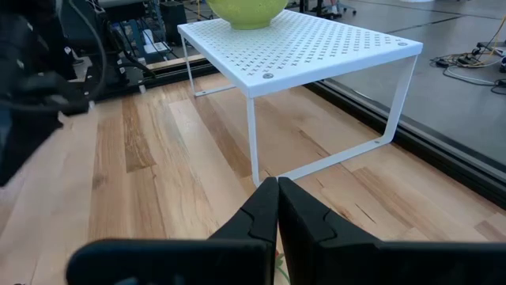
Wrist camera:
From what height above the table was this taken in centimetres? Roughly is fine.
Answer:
It's 23 centimetres up.
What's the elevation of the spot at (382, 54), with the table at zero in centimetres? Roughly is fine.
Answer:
Its height is 14 centimetres.
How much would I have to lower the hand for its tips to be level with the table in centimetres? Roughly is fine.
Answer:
I'd estimate 15 centimetres.
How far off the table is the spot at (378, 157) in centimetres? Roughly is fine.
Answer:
Its height is 0 centimetres.
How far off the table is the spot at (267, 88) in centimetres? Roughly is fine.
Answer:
Its height is 13 centimetres.
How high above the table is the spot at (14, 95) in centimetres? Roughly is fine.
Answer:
It's 14 centimetres up.
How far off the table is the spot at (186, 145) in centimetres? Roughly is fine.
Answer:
It's 0 centimetres up.
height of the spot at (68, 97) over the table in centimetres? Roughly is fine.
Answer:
It's 13 centimetres up.
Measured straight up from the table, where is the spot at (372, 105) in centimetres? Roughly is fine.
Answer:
It's 2 centimetres up.
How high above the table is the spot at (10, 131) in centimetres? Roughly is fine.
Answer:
Its height is 11 centimetres.
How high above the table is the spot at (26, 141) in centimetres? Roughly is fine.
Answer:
Its height is 10 centimetres.
